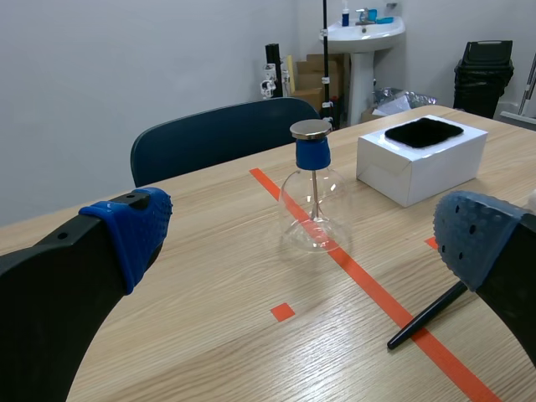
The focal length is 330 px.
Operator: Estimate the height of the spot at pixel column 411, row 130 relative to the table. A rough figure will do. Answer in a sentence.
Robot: The spot at pixel column 411, row 130 is 8 centimetres above the table.
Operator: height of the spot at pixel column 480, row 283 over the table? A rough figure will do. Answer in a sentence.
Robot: Measured up from the table, the spot at pixel column 480, row 283 is at 21 centimetres.
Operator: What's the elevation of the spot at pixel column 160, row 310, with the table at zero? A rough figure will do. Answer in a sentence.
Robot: Measured up from the table, the spot at pixel column 160, row 310 is at 0 centimetres.
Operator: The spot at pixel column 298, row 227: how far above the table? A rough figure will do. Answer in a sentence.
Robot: Relative to the table, the height of the spot at pixel column 298, row 227 is 4 centimetres.
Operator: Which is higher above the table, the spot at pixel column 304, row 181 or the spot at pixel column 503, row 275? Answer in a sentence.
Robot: The one that's higher is the spot at pixel column 503, row 275.
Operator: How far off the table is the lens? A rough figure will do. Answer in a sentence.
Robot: The camera is 29 centimetres above the table.
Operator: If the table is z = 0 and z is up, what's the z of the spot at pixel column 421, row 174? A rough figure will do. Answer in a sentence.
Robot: Relative to the table, the height of the spot at pixel column 421, row 174 is 5 centimetres.
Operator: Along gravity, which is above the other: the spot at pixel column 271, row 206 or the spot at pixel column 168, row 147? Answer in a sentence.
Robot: The one that's higher is the spot at pixel column 168, row 147.
